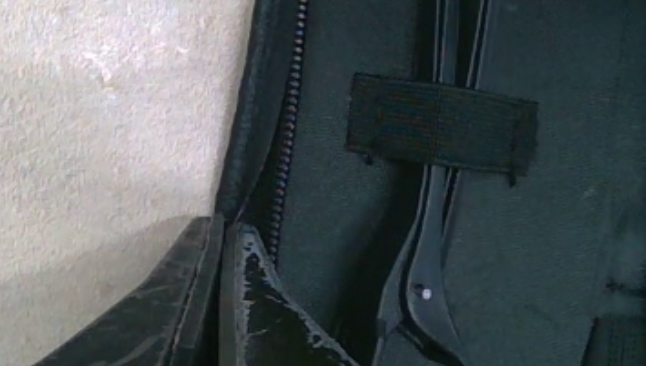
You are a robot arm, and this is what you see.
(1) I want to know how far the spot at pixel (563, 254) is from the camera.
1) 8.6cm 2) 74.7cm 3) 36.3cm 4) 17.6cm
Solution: 4)
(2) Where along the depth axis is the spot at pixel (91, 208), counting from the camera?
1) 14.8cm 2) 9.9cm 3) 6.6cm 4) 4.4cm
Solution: 1)
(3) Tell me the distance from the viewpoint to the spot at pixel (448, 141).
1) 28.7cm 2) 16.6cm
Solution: 2)
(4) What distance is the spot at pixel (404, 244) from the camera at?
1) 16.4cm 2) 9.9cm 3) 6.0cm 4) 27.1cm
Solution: 1)
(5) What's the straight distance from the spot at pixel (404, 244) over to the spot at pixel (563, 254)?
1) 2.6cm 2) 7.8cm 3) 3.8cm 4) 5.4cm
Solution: 3)
